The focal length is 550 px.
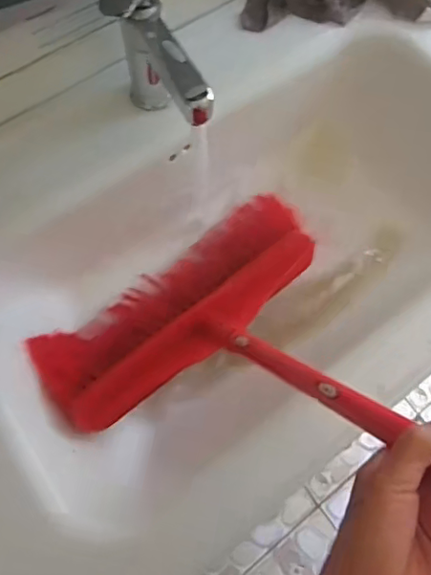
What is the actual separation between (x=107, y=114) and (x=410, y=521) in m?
0.484

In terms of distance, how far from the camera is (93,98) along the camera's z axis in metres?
0.600

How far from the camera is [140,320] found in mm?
648

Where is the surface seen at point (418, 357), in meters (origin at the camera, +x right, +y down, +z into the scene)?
(0.188, 0.063, 0.526)

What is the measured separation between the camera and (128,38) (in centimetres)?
51.1

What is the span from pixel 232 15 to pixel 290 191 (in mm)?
231

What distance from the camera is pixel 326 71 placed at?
2.173 ft

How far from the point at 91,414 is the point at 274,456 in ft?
0.581

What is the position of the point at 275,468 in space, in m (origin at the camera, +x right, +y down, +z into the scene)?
(0.051, 0.150, 0.493)

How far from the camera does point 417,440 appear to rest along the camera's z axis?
1.039ft

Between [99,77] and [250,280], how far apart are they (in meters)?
0.283

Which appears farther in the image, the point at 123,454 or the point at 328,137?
the point at 328,137

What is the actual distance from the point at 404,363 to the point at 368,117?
32.3cm

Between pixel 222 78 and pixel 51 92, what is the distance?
20.2 cm

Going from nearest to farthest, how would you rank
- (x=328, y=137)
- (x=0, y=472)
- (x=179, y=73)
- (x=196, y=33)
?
(x=179, y=73), (x=0, y=472), (x=196, y=33), (x=328, y=137)

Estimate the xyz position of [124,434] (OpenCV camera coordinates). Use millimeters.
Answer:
(-94, 150, 606)

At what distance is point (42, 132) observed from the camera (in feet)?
1.937

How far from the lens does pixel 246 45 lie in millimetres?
638

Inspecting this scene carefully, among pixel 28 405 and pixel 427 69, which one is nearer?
pixel 28 405

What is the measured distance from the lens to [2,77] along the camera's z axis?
0.534 metres

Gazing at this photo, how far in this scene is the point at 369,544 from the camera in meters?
0.301

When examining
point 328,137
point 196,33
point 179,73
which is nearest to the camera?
point 179,73

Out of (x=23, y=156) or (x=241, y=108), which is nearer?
(x=23, y=156)
